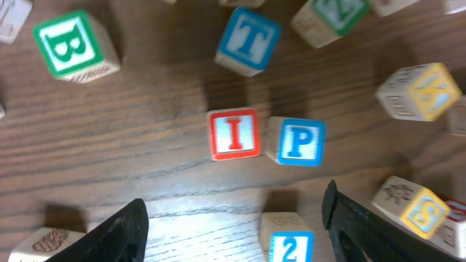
[request] Which direction, right or left, would a robot push the green-faced cube @ (325, 19) to get it to the red-lettered cube @ (234, 127)?
[reply] Left.
[request] Does the yellow-faced cube @ (405, 200) need to move down or up in the image so that it reaches the red-lettered cube @ (234, 127)?
[reply] Up.
[request] Measured from the camera's view, what's the offset of the yellow-faced cube @ (405, 200) from the green-faced cube @ (325, 19) in left/right, up/down and forward/back?
[reply] 6.9 centimeters to the right, 12.1 centimeters down, 2.6 centimeters forward.
[request] Would advancing the gripper 10 centimeters along its pointing direction carry the fingertips beyond the point level with the red-lettered cube @ (234, 127)?
[reply] Yes.
